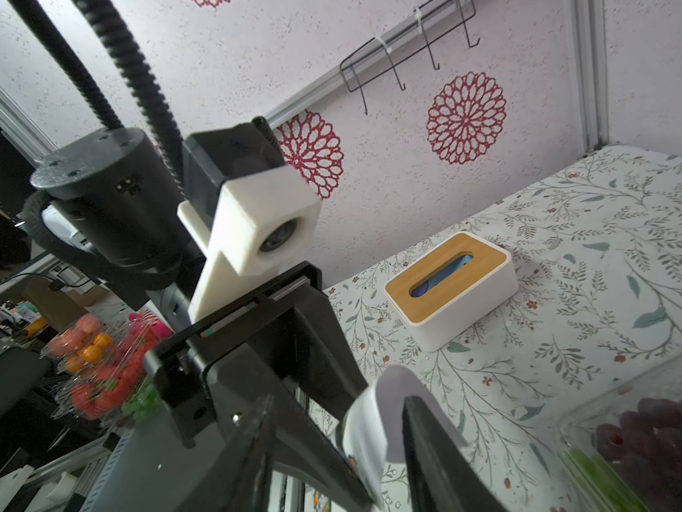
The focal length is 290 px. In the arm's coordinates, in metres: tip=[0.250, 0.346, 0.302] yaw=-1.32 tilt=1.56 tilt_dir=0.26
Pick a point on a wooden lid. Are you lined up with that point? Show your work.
Wooden lid: at (417, 308)
Going straight down, the gripper lands at: (357, 435)
Error right in the image ≈ 0.018 m
Error up in the image ≈ 0.287 m
Image right, in the arm's axes = (cos(yaw), sin(yaw)) = (cos(-1.32), sin(-1.32)) = (0.248, -0.969)
Image up, in the arm's axes = (-sin(yaw), cos(yaw)) = (0.969, 0.248)
Move = error right · image right + error up · image up = 0.018 · (0.248, -0.969) + 0.287 · (0.969, 0.248) = (0.283, 0.054) m
New position = tip + move = (0.250, 0.346) + (0.283, 0.054) = (0.533, 0.400) m
Distance to move = √(0.283² + 0.054²) = 0.288 m
Lined up (within 0.02 m)? 0.288 ≥ 0.02, so no
